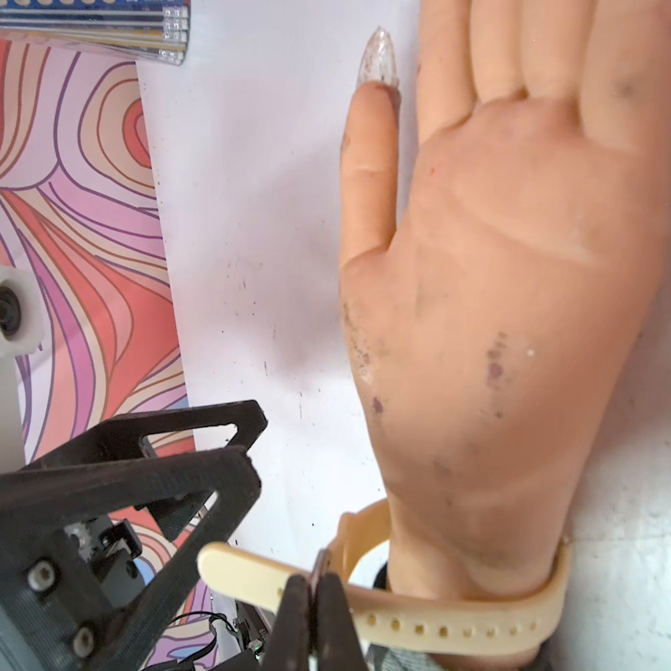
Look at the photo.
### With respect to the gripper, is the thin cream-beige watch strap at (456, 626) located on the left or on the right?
right

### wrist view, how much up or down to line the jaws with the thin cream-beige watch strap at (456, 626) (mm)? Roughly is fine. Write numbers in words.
twelve millimetres down

